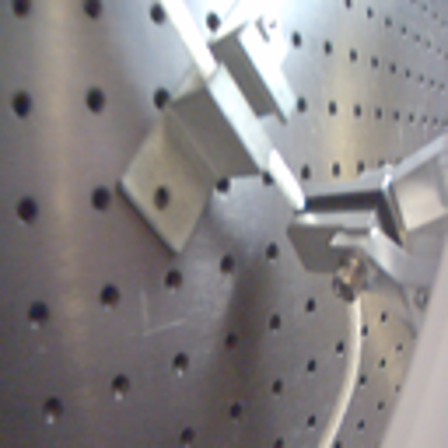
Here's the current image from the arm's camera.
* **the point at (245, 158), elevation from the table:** 0.025 metres
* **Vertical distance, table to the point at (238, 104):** 0.029 metres
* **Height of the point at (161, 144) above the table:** 0.000 metres
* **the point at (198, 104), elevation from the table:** 0.020 metres
